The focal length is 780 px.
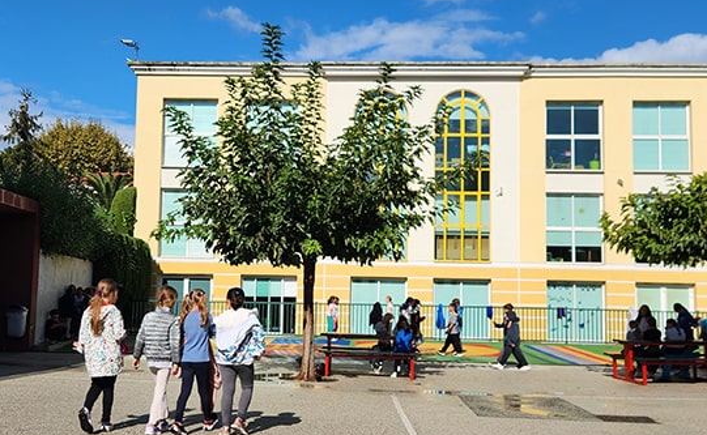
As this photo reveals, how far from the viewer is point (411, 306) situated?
19.9 metres

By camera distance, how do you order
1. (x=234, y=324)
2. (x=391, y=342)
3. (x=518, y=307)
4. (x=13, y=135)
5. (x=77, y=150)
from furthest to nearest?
1. (x=77, y=150)
2. (x=13, y=135)
3. (x=518, y=307)
4. (x=391, y=342)
5. (x=234, y=324)

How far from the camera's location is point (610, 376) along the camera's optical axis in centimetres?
1747

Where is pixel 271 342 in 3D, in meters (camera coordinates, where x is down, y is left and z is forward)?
(4.30, 2.82, 26.51)

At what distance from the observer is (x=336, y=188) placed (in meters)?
14.1

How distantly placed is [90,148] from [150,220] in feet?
64.7

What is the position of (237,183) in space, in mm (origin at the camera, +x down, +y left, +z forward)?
(-611, 2095, 13976)

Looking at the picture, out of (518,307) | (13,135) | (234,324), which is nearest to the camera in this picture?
(234,324)

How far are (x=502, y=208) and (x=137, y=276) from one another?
1514cm

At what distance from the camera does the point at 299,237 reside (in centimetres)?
1434

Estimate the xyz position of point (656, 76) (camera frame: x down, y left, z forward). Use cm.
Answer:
(-587, -1260, 3322)

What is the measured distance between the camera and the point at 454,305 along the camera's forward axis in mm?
22678

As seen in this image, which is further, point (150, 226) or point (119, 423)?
point (150, 226)

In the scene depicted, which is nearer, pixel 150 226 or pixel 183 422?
pixel 183 422

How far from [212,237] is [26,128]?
30201 mm

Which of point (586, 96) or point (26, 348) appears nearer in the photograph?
point (26, 348)

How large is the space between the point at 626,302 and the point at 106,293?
2728cm

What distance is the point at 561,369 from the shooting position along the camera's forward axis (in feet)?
63.2

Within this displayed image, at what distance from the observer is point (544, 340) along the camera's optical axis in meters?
31.0

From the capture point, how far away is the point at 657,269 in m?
32.0

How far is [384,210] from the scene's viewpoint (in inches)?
593

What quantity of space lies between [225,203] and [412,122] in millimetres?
20029

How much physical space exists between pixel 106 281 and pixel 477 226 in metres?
25.9
